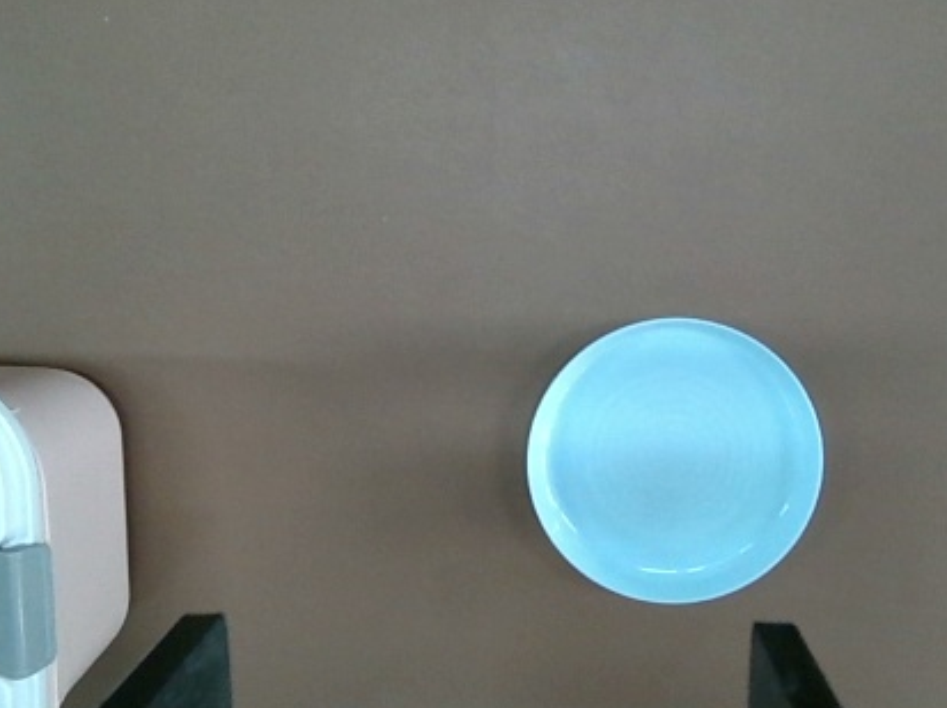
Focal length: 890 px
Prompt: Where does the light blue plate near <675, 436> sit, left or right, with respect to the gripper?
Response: right

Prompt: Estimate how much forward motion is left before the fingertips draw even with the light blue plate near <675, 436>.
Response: 39.7 cm

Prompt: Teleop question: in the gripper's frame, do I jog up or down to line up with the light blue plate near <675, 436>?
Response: down

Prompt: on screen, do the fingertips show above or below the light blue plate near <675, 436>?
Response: below

